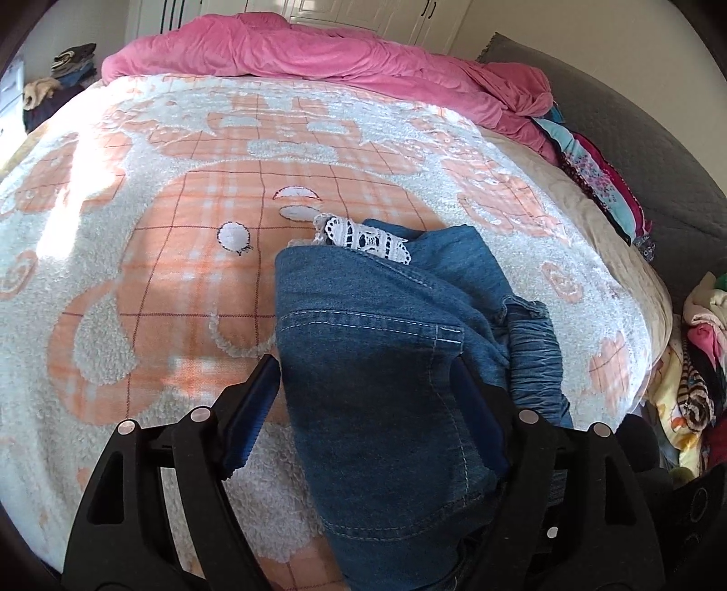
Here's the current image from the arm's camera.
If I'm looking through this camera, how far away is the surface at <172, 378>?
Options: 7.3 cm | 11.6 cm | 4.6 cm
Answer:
11.6 cm
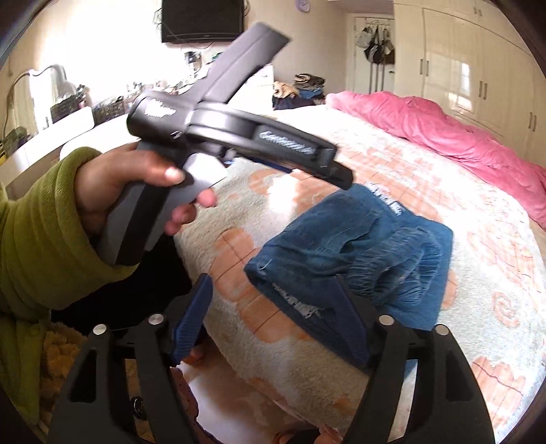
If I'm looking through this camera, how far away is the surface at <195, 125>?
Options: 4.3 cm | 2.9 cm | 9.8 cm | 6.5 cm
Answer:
9.8 cm
